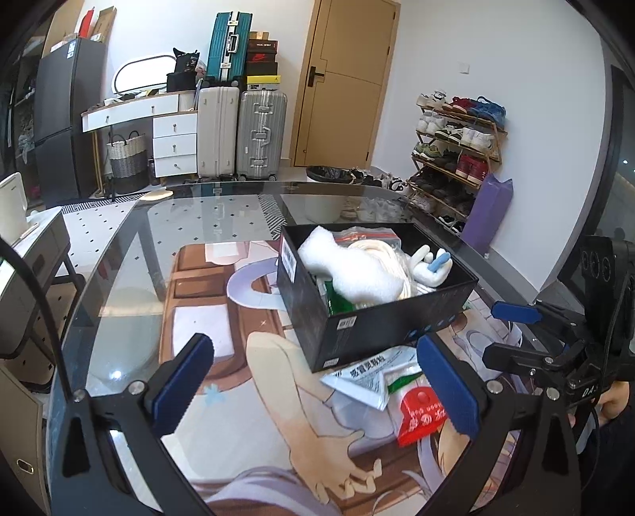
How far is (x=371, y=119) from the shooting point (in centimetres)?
225.6

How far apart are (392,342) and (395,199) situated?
0.506 meters

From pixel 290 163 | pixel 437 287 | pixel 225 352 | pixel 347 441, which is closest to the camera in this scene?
pixel 347 441

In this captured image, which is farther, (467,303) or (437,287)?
(467,303)

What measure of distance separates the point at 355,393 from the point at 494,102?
194.1 centimetres

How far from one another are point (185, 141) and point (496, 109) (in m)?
2.122

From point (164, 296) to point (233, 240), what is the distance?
5.48 inches

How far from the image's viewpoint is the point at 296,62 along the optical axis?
165.8 cm

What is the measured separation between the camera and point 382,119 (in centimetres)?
225.6

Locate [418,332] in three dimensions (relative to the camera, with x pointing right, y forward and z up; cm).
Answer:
(10.0, 21.9, -6.7)

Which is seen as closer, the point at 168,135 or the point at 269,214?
the point at 269,214

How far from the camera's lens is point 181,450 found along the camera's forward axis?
11.2 centimetres

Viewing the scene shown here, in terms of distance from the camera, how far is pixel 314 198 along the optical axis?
525mm

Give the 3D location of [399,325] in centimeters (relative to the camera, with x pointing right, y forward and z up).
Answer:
(6.9, 19.0, -5.1)

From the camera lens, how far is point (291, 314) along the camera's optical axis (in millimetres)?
227

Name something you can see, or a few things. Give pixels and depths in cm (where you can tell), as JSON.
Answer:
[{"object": "glass table", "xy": [222, 222]}, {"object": "black box", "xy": [380, 329], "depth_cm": 18.2}, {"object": "shoe rack", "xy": [456, 151], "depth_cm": 141.8}]

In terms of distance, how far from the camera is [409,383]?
0.543 feet

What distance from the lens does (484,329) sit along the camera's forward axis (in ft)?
0.838
